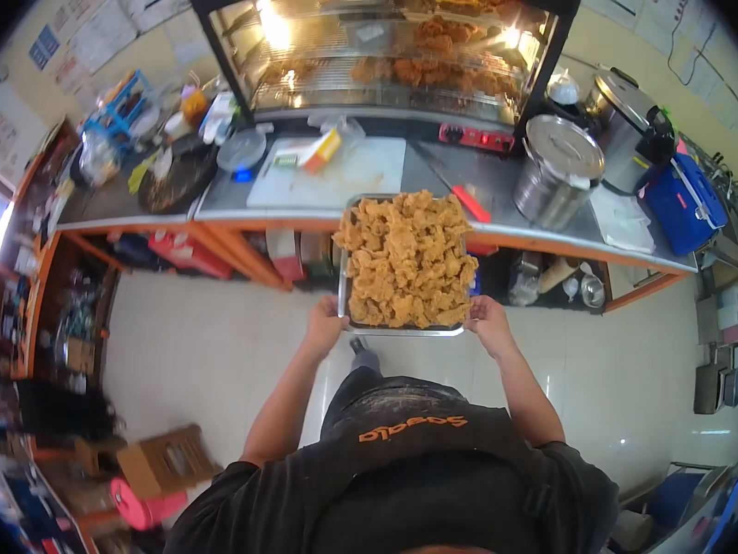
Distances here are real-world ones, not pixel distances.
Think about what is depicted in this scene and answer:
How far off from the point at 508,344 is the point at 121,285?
268.2 centimetres

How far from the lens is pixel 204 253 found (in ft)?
3.770

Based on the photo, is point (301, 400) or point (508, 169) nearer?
point (301, 400)

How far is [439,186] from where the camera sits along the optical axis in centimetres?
77.6

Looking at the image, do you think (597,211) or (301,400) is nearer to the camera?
(301,400)

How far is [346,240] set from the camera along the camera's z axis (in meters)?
0.552

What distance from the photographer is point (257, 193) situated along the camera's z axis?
2.548ft

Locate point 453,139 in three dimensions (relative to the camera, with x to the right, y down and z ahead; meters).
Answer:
(0.248, -0.407, 0.745)

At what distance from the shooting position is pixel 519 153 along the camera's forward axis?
2.548 ft

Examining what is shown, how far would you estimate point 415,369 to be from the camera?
1.394m

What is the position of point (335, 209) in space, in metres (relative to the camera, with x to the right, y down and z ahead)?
(-0.091, -0.185, 0.761)

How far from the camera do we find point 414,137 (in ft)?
2.627

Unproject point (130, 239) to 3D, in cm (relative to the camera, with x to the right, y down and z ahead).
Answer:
(-156.5, -25.1, 136.7)

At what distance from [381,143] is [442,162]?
0.629ft

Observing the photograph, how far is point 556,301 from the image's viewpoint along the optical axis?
1.339 metres

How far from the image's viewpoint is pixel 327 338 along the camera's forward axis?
0.466 m

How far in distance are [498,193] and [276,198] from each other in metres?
0.647

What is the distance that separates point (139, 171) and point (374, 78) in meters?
1.047

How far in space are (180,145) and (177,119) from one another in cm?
15.7

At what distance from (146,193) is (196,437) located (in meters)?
1.403
